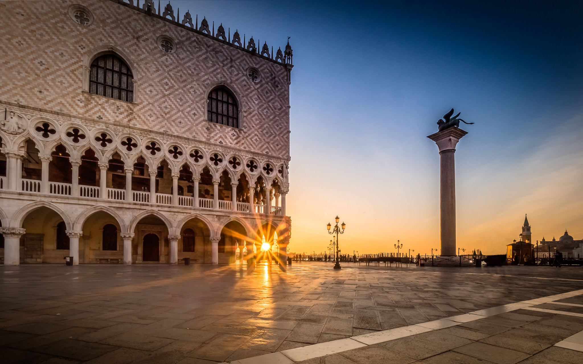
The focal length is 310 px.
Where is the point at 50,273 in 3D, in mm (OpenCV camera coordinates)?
(-10552, 3989, 13734)

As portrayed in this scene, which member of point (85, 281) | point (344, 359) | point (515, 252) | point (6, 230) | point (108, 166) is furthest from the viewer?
point (515, 252)

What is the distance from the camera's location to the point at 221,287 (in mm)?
9047

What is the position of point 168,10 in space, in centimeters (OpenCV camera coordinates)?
(-1068, -1495, 2727)

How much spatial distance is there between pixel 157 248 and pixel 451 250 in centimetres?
2390

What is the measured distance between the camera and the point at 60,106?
21.3 m

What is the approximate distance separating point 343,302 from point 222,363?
3.87 m

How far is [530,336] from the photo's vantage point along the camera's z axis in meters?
4.01

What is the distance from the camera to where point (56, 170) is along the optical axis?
2392 cm

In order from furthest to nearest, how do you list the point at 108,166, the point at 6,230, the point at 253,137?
the point at 253,137
the point at 108,166
the point at 6,230

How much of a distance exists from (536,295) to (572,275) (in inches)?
445

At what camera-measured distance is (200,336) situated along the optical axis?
3762 mm

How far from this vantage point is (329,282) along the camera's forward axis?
421 inches

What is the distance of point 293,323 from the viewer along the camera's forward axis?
4.50 metres

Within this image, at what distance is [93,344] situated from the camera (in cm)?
342

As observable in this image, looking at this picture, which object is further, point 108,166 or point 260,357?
point 108,166

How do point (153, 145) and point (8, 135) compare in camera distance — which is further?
point (153, 145)

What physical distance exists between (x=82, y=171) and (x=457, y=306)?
27.3 meters

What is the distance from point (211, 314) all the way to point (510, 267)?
28.5m

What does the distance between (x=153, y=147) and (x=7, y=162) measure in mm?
8795

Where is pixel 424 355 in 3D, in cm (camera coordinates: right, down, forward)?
(137, 178, 322)

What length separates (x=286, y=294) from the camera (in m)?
7.51

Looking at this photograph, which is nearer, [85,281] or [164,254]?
[85,281]
